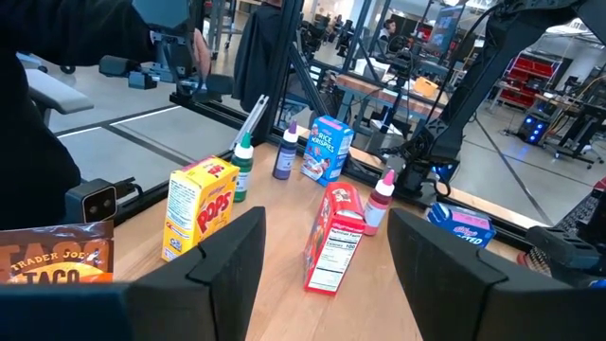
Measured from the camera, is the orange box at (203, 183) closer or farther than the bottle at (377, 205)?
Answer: closer
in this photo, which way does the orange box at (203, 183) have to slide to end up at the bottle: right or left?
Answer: right
